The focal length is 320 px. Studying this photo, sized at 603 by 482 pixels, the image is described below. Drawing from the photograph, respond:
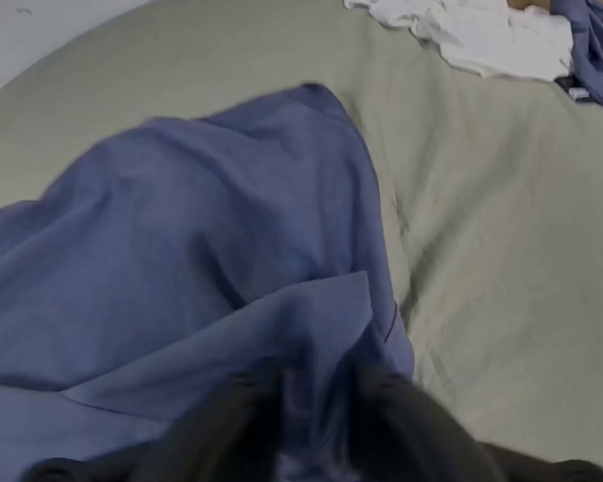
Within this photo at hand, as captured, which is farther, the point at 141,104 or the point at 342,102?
the point at 141,104

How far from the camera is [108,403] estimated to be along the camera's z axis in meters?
0.147

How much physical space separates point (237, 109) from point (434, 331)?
0.674 ft

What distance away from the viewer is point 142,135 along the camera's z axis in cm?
21.8

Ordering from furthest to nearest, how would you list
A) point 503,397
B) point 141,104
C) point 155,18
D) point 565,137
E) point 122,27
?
point 122,27 → point 155,18 → point 141,104 → point 565,137 → point 503,397

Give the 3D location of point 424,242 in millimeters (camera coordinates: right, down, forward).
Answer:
(69, 1, 168)

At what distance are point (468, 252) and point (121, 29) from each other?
75.0 cm

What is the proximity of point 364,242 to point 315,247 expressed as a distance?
0.084ft

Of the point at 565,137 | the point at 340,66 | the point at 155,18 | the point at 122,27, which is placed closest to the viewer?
the point at 565,137

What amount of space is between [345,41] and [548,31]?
0.225 m

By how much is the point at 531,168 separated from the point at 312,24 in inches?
11.92

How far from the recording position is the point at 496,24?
0.758ft

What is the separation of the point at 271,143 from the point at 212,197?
0.051m

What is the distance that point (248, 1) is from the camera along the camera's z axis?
1.407 ft

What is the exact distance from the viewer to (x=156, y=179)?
0.659 feet

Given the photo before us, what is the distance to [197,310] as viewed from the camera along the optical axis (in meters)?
0.166

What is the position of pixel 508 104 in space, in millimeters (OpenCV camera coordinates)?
(175, -115, 216)

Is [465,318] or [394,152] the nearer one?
[465,318]

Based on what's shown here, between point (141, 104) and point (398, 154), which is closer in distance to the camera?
point (398, 154)

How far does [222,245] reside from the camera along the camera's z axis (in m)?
0.177

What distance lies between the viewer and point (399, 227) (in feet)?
0.576

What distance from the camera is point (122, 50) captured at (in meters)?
0.419

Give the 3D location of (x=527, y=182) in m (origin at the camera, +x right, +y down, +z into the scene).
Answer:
(0.153, -0.039, 0.177)
